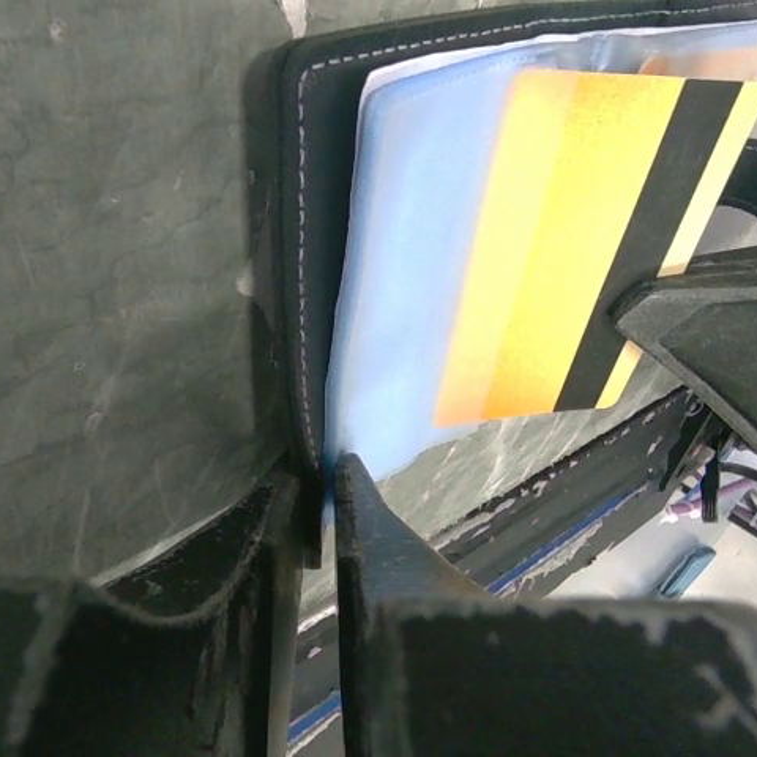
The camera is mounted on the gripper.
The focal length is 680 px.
Only counting the approach direction, the yellow-orange credit card at (622, 142) is forward of the fingertip plane by 0.041 m.
The lateral move that lines the hand up with the yellow-orange credit card at (622, 142) is 0.060 m right.
